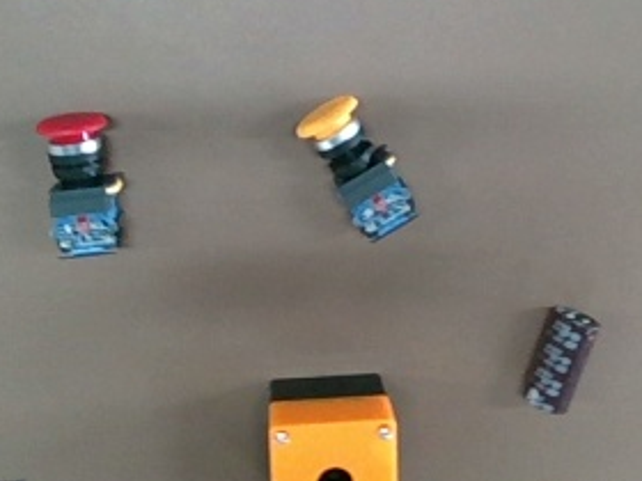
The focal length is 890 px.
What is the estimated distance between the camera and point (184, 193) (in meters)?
0.527

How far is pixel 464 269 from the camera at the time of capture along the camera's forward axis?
55.0cm

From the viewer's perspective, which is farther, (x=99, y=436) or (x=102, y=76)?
(x=99, y=436)

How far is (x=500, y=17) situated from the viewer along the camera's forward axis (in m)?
0.504

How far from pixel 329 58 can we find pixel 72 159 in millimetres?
154

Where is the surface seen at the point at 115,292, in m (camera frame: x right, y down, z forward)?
(-0.123, 0.030, 0.543)

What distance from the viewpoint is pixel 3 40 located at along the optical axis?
496 millimetres

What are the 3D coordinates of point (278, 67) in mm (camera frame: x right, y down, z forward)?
(-24, -100, 508)

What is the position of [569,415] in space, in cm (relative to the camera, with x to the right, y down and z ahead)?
(16.4, 11.5, 58.4)

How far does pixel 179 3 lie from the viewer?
494 millimetres

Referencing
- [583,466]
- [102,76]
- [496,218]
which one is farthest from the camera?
[583,466]

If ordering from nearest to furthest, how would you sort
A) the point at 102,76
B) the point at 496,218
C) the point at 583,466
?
1. the point at 102,76
2. the point at 496,218
3. the point at 583,466

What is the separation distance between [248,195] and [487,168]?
144 mm

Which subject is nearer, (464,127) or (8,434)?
(464,127)

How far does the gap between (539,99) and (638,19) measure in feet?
0.243

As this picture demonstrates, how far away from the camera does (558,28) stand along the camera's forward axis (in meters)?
0.508

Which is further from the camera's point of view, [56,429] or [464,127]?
[56,429]

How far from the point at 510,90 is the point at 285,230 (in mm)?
158

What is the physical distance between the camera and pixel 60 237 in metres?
0.502

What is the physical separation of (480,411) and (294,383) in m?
0.123

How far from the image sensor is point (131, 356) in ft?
1.823

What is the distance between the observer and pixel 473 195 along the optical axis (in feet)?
1.758

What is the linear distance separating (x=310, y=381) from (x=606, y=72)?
0.261 m
